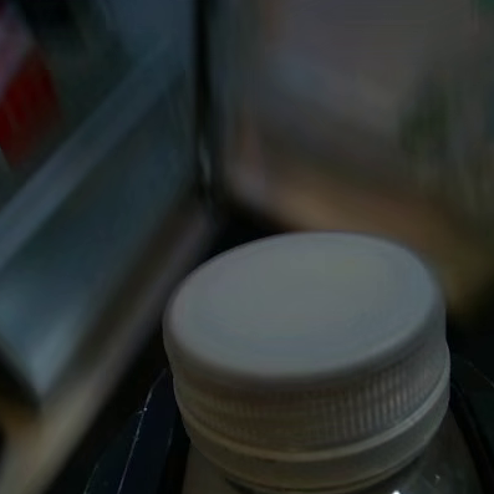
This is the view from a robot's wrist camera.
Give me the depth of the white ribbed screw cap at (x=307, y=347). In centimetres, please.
~6 centimetres
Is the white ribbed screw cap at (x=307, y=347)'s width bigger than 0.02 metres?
yes
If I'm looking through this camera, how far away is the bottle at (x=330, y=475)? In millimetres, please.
~61 millimetres
